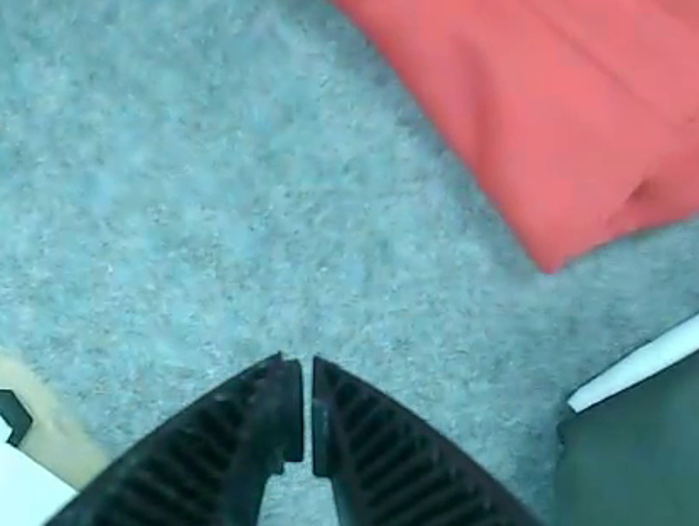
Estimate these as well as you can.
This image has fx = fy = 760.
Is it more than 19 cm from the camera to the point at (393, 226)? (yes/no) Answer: Yes.
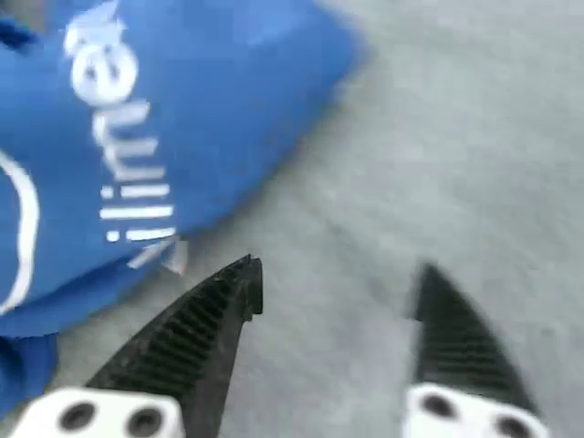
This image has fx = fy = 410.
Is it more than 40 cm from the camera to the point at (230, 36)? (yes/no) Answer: No.
